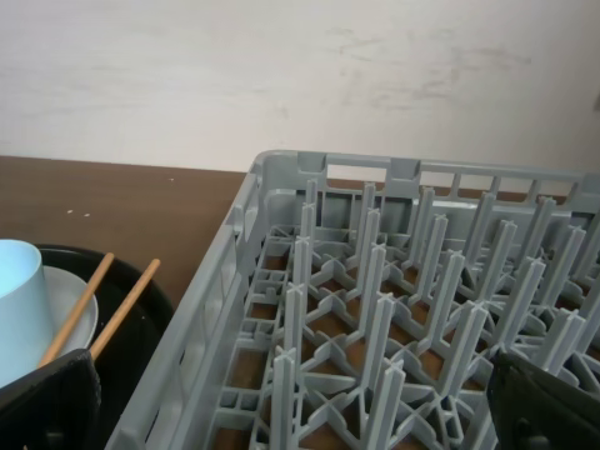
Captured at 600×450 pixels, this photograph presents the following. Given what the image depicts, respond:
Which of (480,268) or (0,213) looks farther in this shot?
(0,213)

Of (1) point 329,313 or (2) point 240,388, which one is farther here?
(1) point 329,313

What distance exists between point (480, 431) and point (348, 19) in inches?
18.98

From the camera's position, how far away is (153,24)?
54.2cm

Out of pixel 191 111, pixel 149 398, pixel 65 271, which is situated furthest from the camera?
pixel 191 111

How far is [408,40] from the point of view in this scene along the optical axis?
532mm

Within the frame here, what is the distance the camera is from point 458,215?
432 millimetres

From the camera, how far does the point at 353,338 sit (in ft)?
1.037

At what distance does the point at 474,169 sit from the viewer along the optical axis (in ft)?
1.356

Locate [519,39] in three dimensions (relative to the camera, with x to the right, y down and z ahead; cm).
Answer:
(28.1, -23.8, 52.3)

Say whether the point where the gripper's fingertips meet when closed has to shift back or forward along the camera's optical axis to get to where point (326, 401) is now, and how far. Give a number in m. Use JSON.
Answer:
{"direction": "forward", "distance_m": 0.156}

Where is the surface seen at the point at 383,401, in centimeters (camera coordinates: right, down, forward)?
(4.1, 8.7, 20.0)

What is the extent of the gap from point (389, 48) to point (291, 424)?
483mm

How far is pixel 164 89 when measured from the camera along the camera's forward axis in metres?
0.585

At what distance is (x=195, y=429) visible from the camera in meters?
0.209

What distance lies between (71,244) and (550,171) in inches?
20.03

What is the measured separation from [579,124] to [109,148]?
27.46 inches

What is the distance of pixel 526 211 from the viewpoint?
0.417 metres

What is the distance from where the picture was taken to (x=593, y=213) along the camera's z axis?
412mm

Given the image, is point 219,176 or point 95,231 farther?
point 219,176

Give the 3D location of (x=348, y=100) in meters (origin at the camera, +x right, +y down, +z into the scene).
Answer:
(0.067, -0.176, 0.574)

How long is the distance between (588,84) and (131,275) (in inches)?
24.05

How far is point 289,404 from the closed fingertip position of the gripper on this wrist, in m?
0.131

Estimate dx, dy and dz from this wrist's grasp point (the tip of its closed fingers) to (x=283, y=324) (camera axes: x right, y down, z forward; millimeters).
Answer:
(-11, 46, 234)

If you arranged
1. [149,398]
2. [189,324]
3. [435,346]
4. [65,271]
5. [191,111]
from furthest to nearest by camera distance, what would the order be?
1. [191,111]
2. [65,271]
3. [435,346]
4. [189,324]
5. [149,398]

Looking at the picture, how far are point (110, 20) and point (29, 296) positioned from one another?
45.1 cm

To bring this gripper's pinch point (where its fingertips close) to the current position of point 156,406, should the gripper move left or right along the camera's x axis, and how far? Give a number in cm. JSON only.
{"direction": "left", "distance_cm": 5.6}
